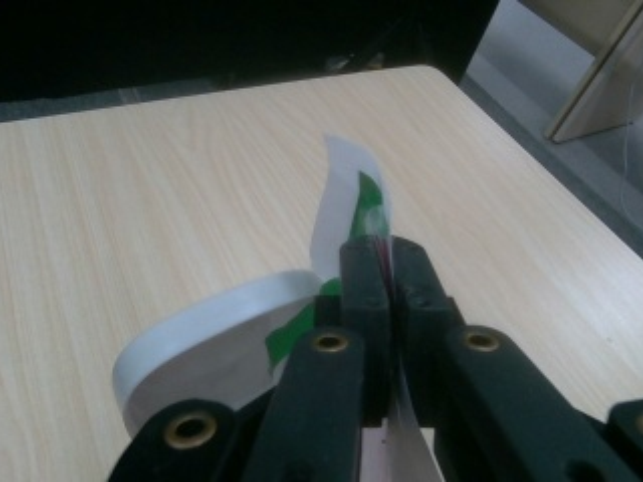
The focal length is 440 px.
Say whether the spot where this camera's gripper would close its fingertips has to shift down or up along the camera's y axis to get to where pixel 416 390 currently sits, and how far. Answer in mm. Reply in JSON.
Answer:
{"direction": "down", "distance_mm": 20}

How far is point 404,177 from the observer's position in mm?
437

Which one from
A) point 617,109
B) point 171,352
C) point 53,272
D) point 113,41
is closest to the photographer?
point 171,352

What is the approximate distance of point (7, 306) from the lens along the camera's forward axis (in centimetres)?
29.8

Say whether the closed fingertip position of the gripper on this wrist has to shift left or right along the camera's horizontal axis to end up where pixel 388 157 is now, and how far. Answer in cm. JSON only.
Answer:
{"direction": "right", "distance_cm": 5.7}

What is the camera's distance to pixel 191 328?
0.387 feet

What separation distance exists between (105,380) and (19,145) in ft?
0.79

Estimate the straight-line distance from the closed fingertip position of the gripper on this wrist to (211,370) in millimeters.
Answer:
51

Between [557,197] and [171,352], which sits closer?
[171,352]

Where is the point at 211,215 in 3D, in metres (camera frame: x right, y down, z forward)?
(-0.092, -0.021, 0.371)

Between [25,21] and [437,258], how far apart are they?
0.74 meters

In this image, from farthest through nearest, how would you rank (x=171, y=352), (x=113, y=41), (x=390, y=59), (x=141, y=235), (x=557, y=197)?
(x=390, y=59) > (x=113, y=41) > (x=557, y=197) > (x=141, y=235) > (x=171, y=352)

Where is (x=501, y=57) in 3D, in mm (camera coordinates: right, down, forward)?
(828, -846, 1971)

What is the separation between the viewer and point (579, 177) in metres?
1.52

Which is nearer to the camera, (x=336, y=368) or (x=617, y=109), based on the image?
(x=336, y=368)

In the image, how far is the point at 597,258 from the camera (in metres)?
0.41

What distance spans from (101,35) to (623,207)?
1.60m

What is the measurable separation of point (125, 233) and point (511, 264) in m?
0.33

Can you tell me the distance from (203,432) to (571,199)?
0.50m

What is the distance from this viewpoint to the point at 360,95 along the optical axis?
513 mm

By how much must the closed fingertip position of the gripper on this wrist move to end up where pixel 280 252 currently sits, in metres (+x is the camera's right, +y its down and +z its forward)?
(-0.046, 0.003, 0.246)

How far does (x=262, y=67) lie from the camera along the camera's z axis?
102.2cm

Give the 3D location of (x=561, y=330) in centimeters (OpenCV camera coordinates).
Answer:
(19.8, 7.4, 35.2)

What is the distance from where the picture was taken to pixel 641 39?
1281 millimetres

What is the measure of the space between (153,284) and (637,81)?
5.259ft

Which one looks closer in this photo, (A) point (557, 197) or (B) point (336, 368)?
(B) point (336, 368)

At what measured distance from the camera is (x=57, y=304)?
30.5 cm
